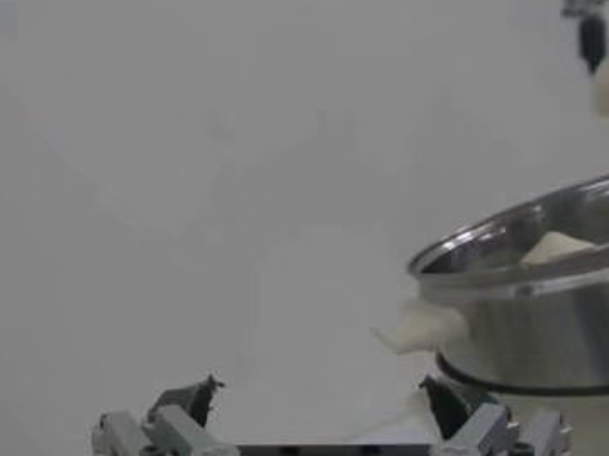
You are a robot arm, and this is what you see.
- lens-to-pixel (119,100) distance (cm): 61.5
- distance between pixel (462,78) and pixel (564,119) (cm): 14.4
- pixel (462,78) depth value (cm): 69.3
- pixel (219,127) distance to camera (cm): 63.9
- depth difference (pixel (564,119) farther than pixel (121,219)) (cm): 9.5
